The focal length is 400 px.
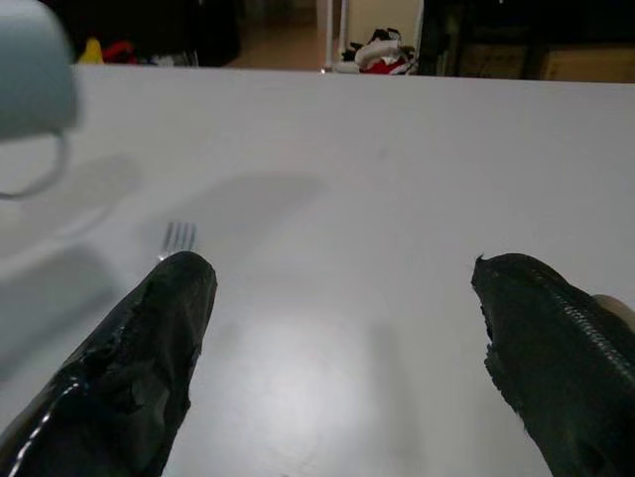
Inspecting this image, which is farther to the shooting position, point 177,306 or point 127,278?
point 127,278

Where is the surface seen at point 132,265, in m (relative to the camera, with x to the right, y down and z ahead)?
(-0.127, 0.019, 0.282)

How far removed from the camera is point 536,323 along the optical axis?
0.076m

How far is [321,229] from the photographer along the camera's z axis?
304 millimetres

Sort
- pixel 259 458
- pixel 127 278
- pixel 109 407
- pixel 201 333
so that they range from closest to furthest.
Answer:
pixel 109 407 → pixel 201 333 → pixel 259 458 → pixel 127 278

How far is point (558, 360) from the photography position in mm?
72

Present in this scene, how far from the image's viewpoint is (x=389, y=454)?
17.3cm

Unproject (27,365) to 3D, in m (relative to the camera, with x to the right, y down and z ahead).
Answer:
(-0.157, 0.069, 0.222)

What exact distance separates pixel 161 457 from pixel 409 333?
0.169 meters

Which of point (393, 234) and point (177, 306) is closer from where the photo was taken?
point (177, 306)

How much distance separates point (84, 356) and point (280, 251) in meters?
0.222

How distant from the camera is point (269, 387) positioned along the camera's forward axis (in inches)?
7.92

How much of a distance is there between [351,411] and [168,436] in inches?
5.14

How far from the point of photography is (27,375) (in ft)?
0.709

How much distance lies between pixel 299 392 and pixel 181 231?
0.167 m

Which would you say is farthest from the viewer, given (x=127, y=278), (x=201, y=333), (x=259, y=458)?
(x=127, y=278)

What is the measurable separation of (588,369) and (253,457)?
0.149 metres

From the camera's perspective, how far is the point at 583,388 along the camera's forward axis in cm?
6.6

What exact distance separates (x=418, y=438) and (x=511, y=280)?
0.124 m

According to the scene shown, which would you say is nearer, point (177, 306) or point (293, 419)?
point (177, 306)

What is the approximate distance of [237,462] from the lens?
0.568 feet

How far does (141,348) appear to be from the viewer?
66mm

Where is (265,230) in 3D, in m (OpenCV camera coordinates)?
(-0.038, -0.006, 0.306)
